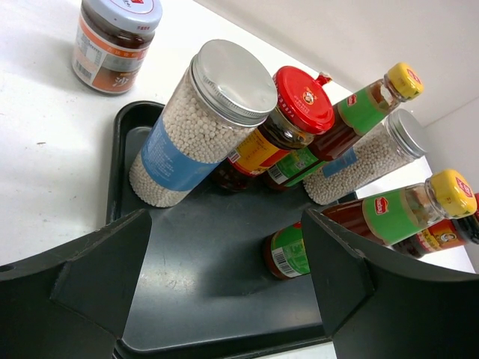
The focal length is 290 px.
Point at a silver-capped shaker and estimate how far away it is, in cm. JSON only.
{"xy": [198, 127], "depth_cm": 18.1}
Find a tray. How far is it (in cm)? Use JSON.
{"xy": [117, 157], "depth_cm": 25.0}
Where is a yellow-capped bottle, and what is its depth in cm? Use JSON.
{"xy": [389, 213], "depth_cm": 21.4}
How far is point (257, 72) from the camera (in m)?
0.188
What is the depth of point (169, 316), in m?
0.239
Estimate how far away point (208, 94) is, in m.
0.164
